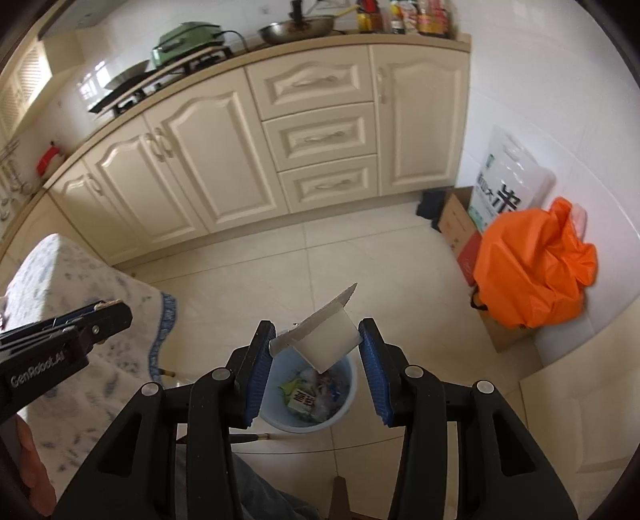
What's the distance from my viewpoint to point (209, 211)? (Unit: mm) Point (209, 211) sits about 1001 millimeters away.
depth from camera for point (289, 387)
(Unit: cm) Estimated at 64.3 centimeters.
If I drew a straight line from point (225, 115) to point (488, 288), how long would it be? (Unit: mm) roughly 929 millimeters
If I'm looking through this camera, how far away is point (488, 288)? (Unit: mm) Its depth is about 476 millimeters.
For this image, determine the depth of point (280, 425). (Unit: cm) That's 42.5 centimeters.
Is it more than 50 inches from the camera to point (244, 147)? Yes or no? no
